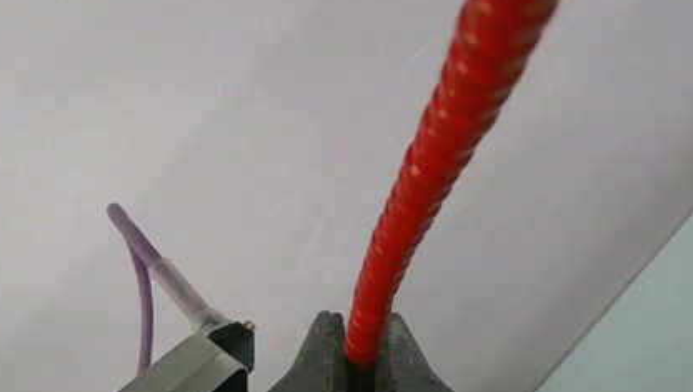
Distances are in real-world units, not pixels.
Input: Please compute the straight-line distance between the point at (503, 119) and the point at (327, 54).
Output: about 203 mm
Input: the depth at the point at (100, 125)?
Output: about 662 mm
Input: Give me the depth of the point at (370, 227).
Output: about 746 mm
